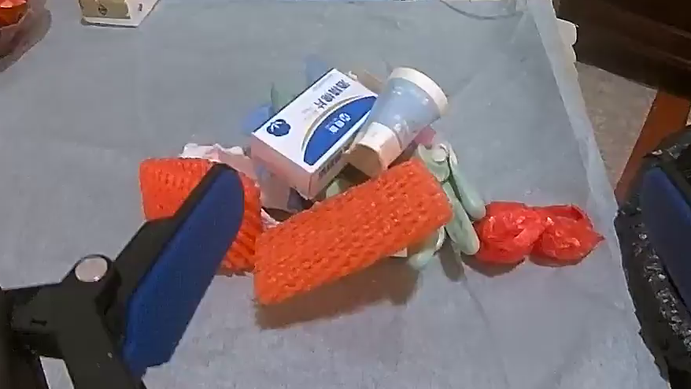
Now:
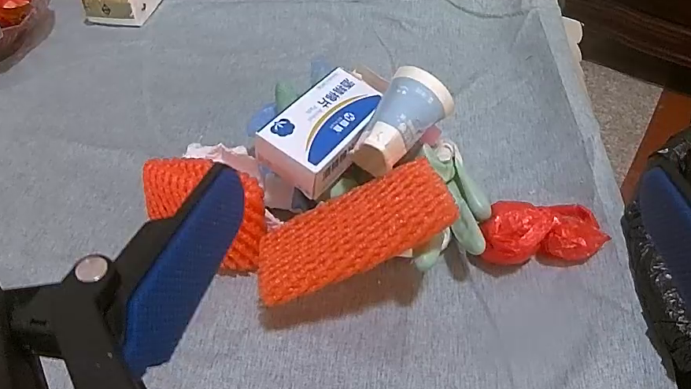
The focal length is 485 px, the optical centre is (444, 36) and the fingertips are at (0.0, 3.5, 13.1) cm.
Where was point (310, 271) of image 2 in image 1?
[305, 270]
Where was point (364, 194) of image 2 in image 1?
[359, 194]
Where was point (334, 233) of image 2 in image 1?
[330, 232]
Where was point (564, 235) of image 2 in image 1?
[558, 235]
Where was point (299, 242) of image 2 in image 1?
[295, 242]
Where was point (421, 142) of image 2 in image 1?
[416, 143]
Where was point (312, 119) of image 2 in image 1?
[308, 120]
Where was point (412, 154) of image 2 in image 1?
[406, 155]
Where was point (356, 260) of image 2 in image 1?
[351, 258]
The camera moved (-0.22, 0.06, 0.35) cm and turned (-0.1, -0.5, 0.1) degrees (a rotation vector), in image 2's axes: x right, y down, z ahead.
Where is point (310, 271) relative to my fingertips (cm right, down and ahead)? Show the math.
Same point in image 1: (305, 270)
Lens distortion: too large to triangulate
Depth by eye: about 25.3 cm
Right of the camera: about -7.8 cm
Down from the camera: about 13.8 cm
Offset = (right, down, depth) - fingertips = (-7.8, 13.8, 25.3) - (0.0, 3.5, 13.1) = (-7.8, 10.3, 12.2) cm
Is that point where the fingertips would close? no
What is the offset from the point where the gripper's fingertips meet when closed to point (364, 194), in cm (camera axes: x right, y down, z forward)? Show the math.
Same point in image 1: (359, 194)
Lens distortion: small
Corrected for the turn = (359, 194) rotated by (0.1, 0.5, -0.1) degrees = (364, 193)
Shift in y = 193 - 194 = -1 px, too small to triangulate
Depth by eye: about 29.6 cm
Right of the camera: about -5.1 cm
Down from the camera: about 10.1 cm
Offset = (right, down, depth) - fingertips = (-5.1, 10.1, 29.6) - (0.0, 3.5, 13.1) = (-5.1, 6.6, 16.5) cm
Is that point where the fingertips would close? no
